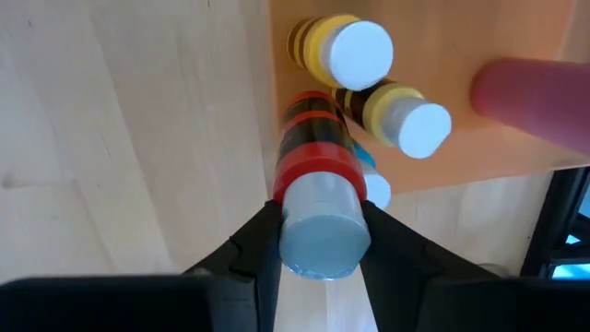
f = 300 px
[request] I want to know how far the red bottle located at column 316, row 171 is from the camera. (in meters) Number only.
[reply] 0.10
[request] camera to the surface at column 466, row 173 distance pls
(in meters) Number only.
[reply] 0.28
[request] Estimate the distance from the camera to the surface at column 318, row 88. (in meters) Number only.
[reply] 0.23
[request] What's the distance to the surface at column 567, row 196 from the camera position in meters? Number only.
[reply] 0.30
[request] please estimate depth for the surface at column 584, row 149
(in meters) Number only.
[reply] 0.17
